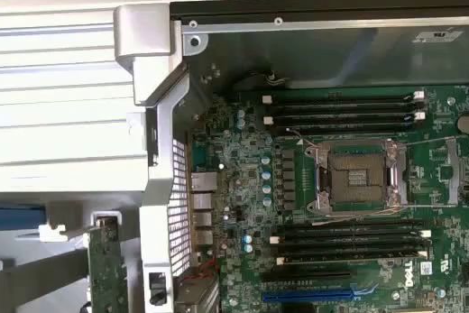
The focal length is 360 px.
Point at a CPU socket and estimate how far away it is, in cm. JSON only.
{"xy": [357, 173], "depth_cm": 35.5}
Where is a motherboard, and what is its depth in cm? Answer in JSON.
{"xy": [345, 200], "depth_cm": 35.4}
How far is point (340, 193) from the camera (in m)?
0.354
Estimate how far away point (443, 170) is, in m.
0.354
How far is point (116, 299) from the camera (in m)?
0.337
